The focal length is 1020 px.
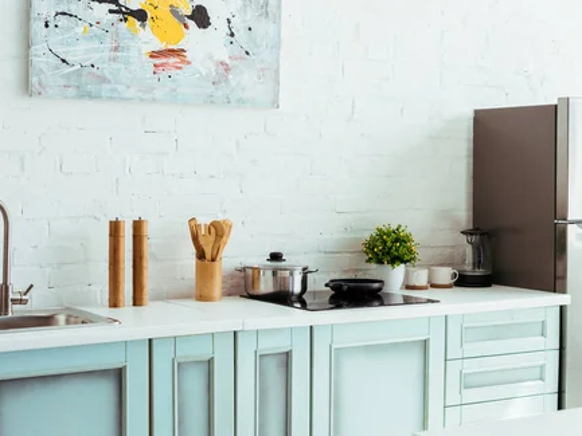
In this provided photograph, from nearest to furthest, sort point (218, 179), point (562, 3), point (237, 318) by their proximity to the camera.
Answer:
point (237, 318) < point (218, 179) < point (562, 3)

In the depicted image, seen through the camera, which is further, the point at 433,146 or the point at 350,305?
the point at 433,146

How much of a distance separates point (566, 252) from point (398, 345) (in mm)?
901

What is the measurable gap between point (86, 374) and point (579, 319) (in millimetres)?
2083

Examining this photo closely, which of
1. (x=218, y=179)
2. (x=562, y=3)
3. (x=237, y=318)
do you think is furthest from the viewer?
(x=562, y=3)

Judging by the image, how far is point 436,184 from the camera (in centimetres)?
456

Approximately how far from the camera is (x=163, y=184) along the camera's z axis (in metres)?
3.86

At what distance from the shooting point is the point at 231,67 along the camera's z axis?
395 cm

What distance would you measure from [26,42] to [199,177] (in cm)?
81

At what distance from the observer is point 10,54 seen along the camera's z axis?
3.55m

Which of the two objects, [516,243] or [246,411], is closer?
[246,411]

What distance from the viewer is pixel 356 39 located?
4308mm

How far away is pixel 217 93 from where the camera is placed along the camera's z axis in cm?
392

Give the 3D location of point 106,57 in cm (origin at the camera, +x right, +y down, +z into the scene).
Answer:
(-66, -58, 369)

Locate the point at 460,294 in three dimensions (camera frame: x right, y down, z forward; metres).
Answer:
(0.69, 0.31, 4.13)

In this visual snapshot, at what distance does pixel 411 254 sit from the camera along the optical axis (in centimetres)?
413

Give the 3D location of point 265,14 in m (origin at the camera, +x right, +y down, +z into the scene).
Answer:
(-0.10, -0.80, 4.02)

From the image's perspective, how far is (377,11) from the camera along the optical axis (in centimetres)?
436

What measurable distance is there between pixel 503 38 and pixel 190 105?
1658mm

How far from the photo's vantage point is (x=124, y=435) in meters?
3.12

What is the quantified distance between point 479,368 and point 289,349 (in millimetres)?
856

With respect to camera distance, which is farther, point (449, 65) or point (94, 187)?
point (449, 65)

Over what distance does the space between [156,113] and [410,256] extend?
3.81 feet
